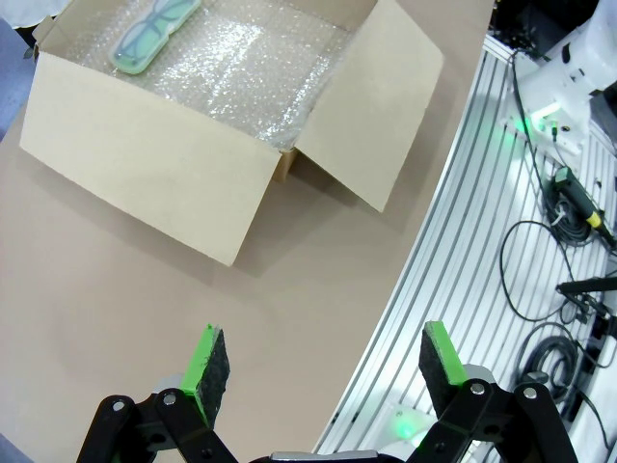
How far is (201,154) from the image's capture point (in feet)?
1.033

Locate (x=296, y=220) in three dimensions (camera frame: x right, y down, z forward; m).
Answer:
(-0.014, -0.019, 0.401)

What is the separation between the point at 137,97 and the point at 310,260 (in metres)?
0.259

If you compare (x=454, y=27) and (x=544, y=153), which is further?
(x=544, y=153)

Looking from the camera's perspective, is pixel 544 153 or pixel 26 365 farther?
pixel 544 153

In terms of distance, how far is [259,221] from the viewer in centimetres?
39.5

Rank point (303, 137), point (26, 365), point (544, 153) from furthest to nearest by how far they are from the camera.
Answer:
point (544, 153) → point (26, 365) → point (303, 137)

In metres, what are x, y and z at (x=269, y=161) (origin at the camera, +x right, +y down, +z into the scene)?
(-0.035, -0.068, 0.309)

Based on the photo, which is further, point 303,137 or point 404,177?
point 404,177

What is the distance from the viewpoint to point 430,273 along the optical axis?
576 millimetres

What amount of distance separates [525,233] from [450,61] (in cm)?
37.6

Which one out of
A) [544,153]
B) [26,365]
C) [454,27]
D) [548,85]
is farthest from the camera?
[544,153]

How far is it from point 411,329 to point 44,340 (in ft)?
1.805

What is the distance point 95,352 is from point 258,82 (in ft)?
1.275

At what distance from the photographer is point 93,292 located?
0.358 metres

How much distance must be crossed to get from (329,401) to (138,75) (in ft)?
1.559

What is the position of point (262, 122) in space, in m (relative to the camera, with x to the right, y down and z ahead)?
(-0.055, -0.138, 0.403)

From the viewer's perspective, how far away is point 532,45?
36.39 inches

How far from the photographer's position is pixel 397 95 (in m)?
0.358

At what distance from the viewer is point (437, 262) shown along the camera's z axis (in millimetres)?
580

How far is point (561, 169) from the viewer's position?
61.0 cm

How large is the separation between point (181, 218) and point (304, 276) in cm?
14.9

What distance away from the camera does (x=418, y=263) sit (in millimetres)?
578
